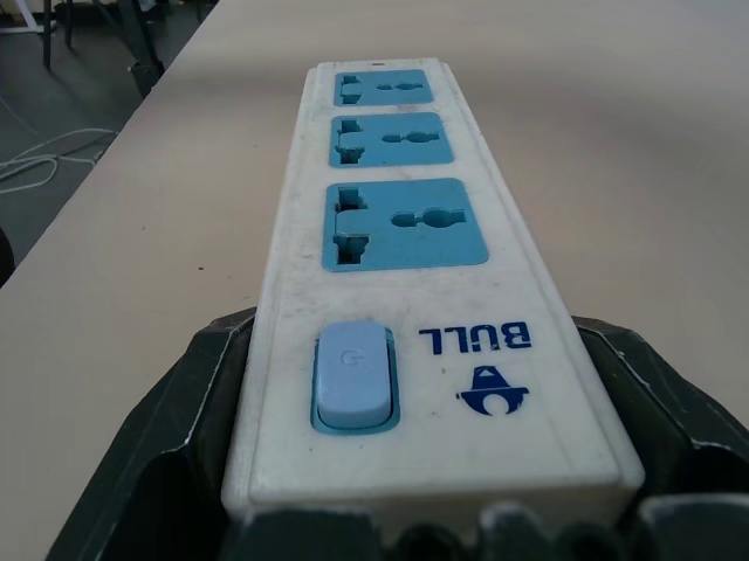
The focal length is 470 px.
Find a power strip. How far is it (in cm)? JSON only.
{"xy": [423, 386], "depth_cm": 6.8}
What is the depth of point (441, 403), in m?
0.07
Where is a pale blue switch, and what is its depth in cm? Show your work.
Pixel: (352, 376)
Edge pixels: (353, 321), (353, 428)
Size in pixels = 428 - 321 = 107 px
Physical size ~ 1.6 cm
Distance from the camera = focal length * physical size / size in pixels = 470 * 1.6 / 107 = 7.0 cm
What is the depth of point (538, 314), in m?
0.07
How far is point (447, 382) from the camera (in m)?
0.07
